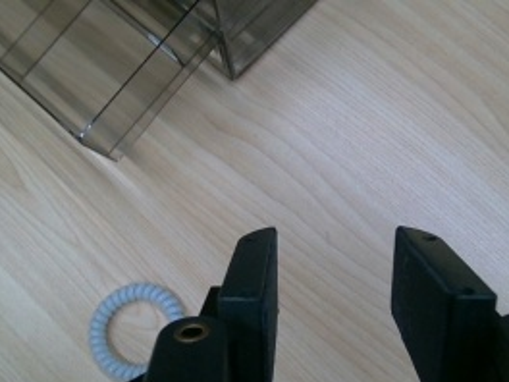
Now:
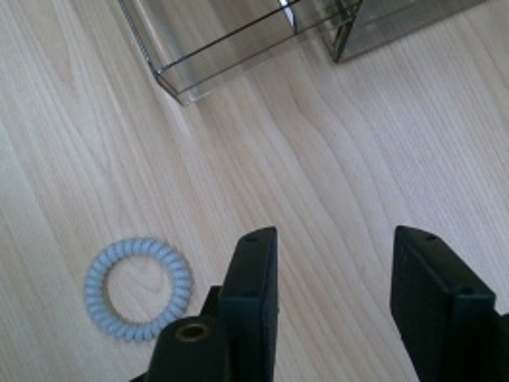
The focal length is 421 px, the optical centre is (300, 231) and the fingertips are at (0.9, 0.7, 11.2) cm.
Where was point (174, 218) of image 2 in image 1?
[148, 260]
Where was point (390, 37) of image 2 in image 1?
[269, 42]
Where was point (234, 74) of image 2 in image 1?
[148, 120]
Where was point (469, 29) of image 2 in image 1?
[332, 10]
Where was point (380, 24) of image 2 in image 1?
[253, 32]
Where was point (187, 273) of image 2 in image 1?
[175, 300]
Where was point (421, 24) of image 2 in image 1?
[290, 22]
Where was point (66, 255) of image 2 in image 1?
[67, 329]
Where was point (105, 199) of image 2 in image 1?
[83, 268]
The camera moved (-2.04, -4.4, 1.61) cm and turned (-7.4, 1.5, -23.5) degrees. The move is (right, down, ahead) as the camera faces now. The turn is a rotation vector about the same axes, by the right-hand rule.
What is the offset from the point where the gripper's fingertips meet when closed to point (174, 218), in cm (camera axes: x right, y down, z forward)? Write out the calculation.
Match in image 1: (148, 260)
Lens distortion: small
With the camera's turn undone = (148, 260) rotated by (7.4, -1.5, 23.5) degrees = (146, 141)
Disparity in y = 141 − 218 = -77 px
Pixels from centre = 141 − 231 = -90 px
Depth = (focal length × move down − pixels from centre × move ahead) / disparity = (421 × (-4.4) − (-90) × 1.61) / (-77) = (-1852.4 − (-144.9)) / (-77) = -1707.5 / (-77) = 22.2 cm
Right of the camera = (x − centre x) × depth / focal length = (174 − 300) × 22.2 / 421 = -6.6 cm
Down from the camera = (y − centre y) × depth / focal length = (218 − 231) × 22.2 / 421 = -0.7 cm
Offset = (right, down, depth) − fingertips = (-6.6, -0.7, 22.2) − (0.9, 0.7, 11.2) = (-7.5, -1.4, 11.0) cm
Is that point where the fingertips would close? no
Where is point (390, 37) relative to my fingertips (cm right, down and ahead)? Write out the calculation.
Match in image 1: (269, 42)
Lens distortion: small
With the camera's turn undone = (269, 42) rotated by (7.4, -1.5, 23.5) degrees = (351, -25)
Disparity in y = -25 − 37 = -62 px
Pixels from centre = -25 − 231 = -256 px
Depth = (focal length × move down − pixels from centre × move ahead) / disparity = (421 × (-4.4) − (-256) × 1.61) / (-62) = (-1852.4 − (-412.16)) / (-62) = -1440.24 / (-62) = 23.2 cm
Right of the camera = (x − centre x) × depth / focal length = (390 − 300) × 23.2 / 421 = 5.0 cm
Down from the camera = (y − centre y) × depth / focal length = (37 − 231) × 23.2 / 421 = -10.7 cm
Offset = (right, down, depth) − fingertips = (5.0, -10.7, 23.2) − (0.9, 0.7, 11.2) = (4.1, -11.4, 12.0) cm
Is that point where the fingertips would close? no
